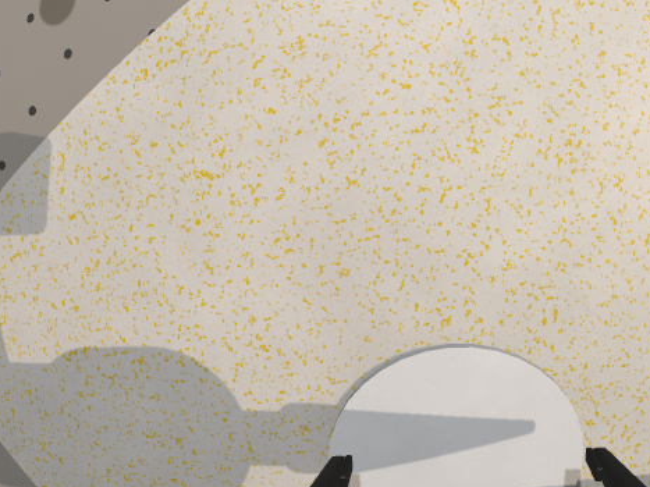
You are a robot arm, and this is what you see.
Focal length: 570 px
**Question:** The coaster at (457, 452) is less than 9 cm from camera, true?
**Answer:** no

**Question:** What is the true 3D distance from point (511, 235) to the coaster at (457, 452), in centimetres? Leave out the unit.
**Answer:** 8.2

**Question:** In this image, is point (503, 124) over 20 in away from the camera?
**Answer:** no

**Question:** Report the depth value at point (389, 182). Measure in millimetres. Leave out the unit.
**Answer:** 186

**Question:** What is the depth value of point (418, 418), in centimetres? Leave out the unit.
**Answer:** 19.4

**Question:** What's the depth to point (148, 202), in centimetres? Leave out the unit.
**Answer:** 20.0

